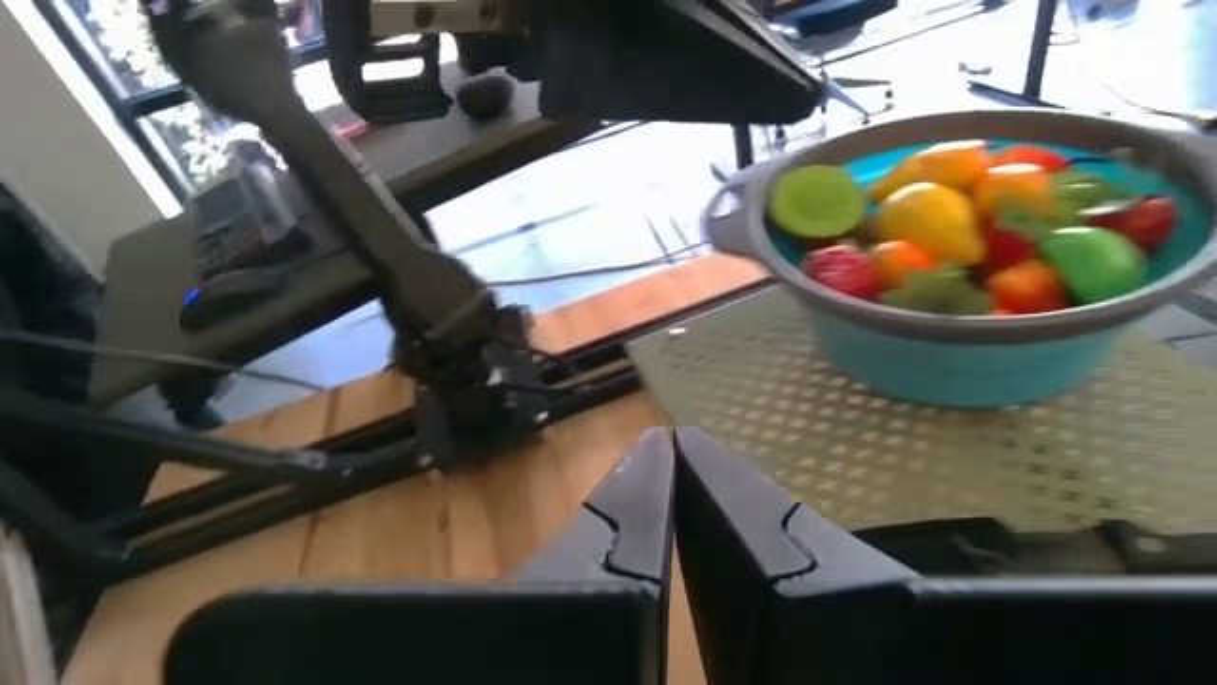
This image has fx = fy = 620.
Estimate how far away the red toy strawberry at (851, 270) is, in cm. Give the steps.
Real span ≈ 3.3 cm
Opposite edges: (807, 256), (880, 280)
Span in pixels = sqrt((880 - 807)^2 + (280 - 256)^2) = 77 px
Distance from the camera = focal length * real span / span in pixels = 620 * 3.3 / 77 = 26.6 cm
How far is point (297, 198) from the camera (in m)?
0.939
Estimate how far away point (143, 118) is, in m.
2.963
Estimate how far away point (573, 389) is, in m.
0.585
